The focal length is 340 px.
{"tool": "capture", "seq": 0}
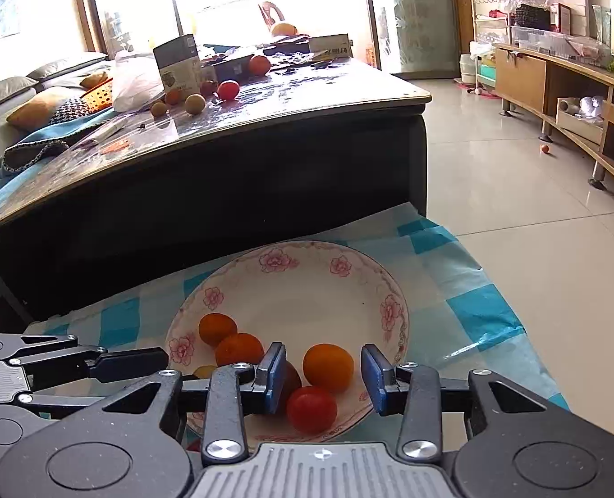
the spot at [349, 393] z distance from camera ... 8 inches
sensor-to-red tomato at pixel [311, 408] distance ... 6 inches
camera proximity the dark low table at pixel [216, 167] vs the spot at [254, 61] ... the dark low table at pixel [216, 167]
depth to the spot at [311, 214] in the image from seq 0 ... 13 inches
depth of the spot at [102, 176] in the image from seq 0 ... 11 inches
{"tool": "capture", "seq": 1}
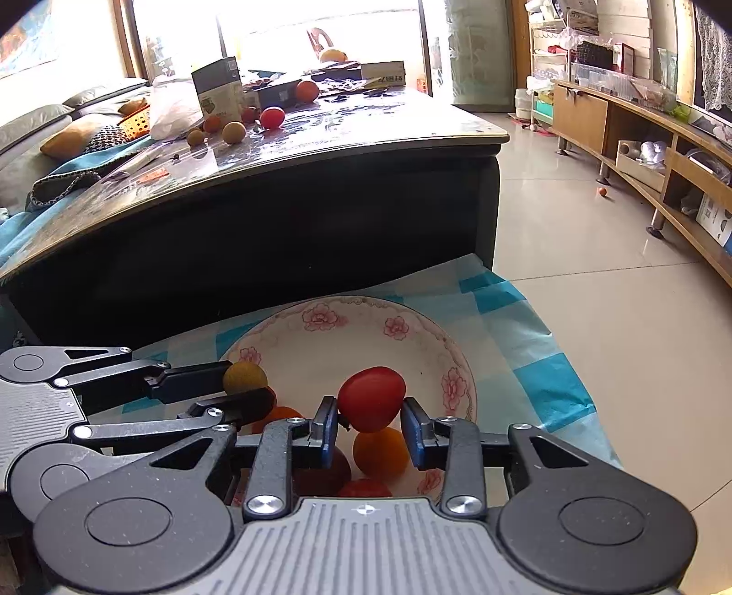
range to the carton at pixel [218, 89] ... 17 inches
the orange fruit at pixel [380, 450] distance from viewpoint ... 7 inches
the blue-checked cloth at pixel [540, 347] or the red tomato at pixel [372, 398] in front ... the red tomato
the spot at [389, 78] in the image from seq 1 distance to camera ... 22 inches
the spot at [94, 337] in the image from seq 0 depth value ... 12 inches
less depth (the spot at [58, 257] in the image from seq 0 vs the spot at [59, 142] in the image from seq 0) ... the spot at [58, 257] in the image from seq 0
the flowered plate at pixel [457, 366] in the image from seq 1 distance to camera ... 8 inches
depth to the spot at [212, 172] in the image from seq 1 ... 9 inches
